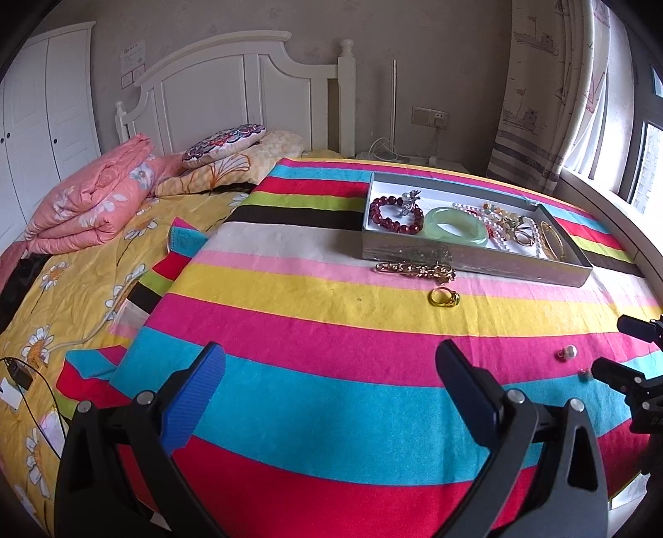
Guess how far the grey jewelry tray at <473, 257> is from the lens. 21.3 centimetres
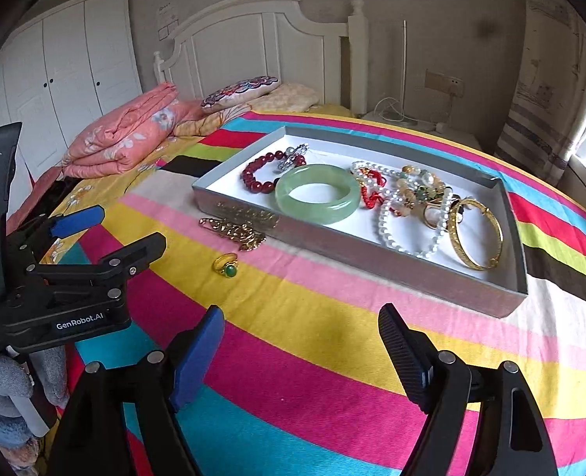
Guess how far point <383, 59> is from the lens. 78.4 centimetres
